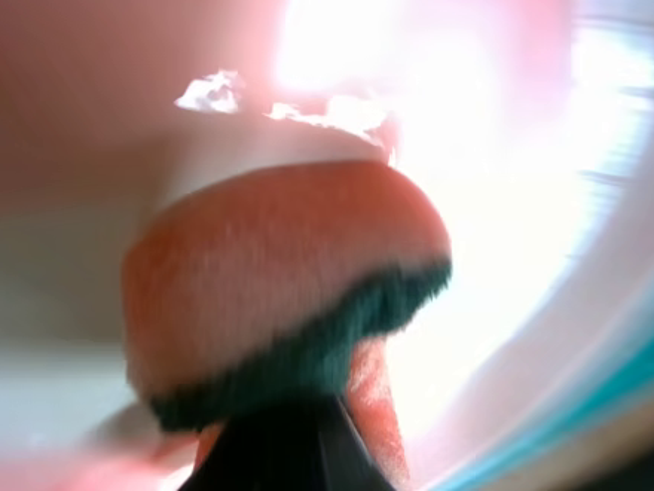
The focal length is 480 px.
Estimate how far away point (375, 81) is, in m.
0.08
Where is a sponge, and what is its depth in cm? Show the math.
Pixel: (290, 262)
Edge pixels: (257, 409), (307, 165)
Apparent span = √((307 - 257)² + (409 - 165)²) = 249 px
Physical span ≈ 4.1 cm
Distance from the camera = focal length · physical span / apparent span = 480 · 4.1 / 249 = 7.9 cm
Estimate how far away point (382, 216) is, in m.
0.09
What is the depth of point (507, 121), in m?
0.09
